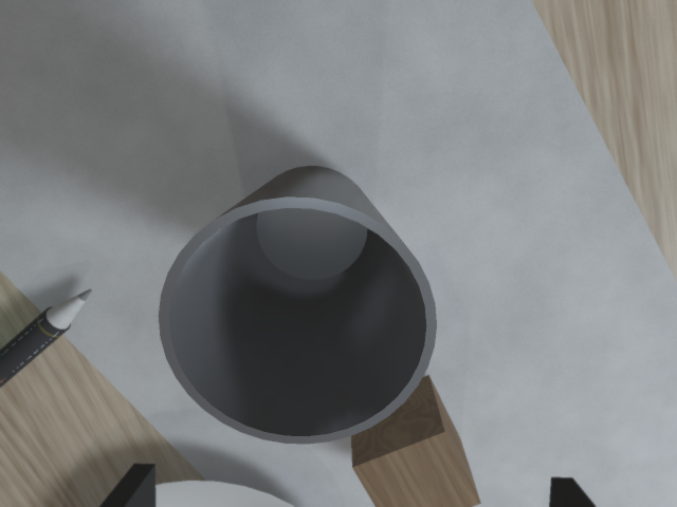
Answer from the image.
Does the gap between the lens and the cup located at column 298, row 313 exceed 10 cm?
Yes.
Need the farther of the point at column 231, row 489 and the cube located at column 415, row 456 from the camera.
The point at column 231, row 489.
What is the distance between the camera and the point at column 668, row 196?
25 cm.
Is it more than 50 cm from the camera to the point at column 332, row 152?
No.
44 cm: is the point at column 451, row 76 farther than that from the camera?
No.
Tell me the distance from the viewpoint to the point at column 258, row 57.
23 cm.
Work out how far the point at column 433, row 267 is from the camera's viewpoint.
26 cm.
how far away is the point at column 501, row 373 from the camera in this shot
28 cm.
